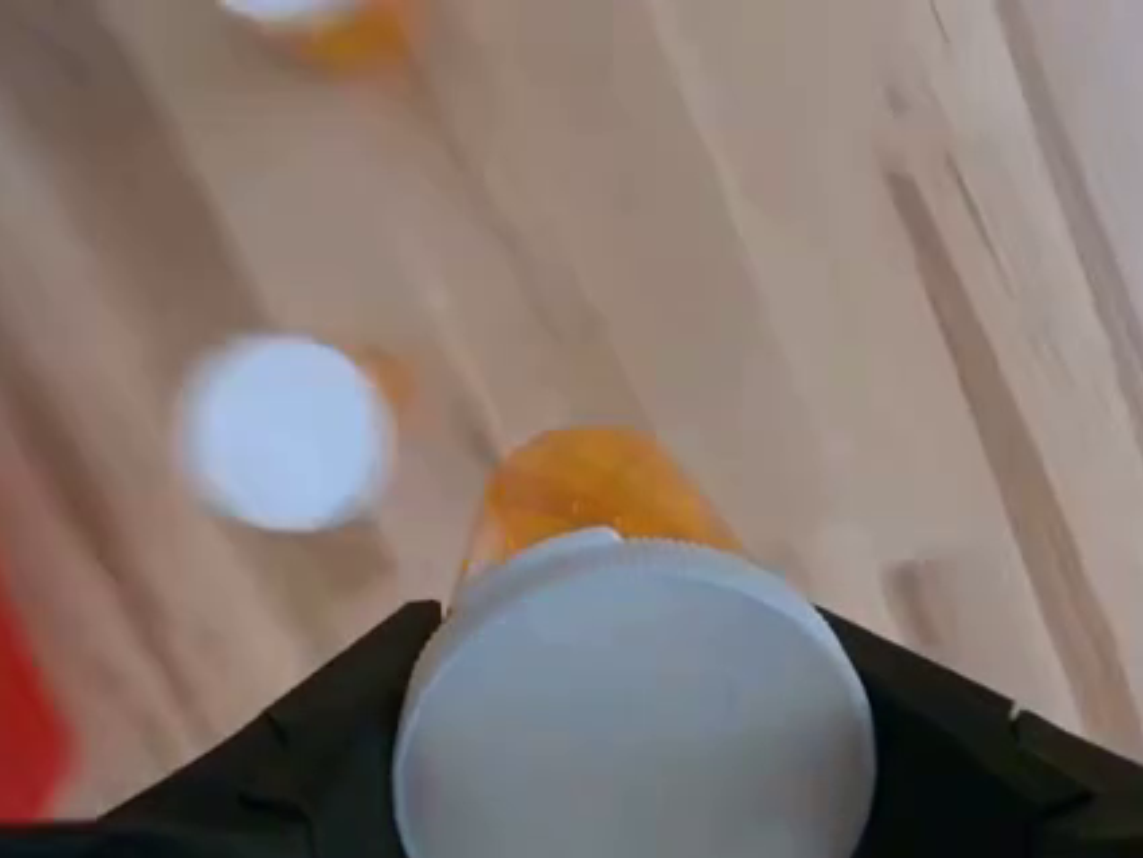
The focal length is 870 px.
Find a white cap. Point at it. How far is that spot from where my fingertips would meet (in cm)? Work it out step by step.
Where the fingertips would meet: pixel (628, 633), depth: about 10.9 cm
White cap: pixel (638, 738), depth: about 7.8 cm
Forward = object depth - fingertip depth = 7.8 - 10.9 = -3.1 cm
Right of the fingertips: about -0.2 cm
Down from the fingertips: about 0.4 cm
Straight-line distance = sqrt(forward^2 + right^2 + down^2) = sqrt((-3.1)^2 + (-0.2)^2 + 0.4^2) = 3.1 cm
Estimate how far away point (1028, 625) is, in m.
0.277
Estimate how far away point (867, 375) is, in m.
0.262
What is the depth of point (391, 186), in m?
0.251
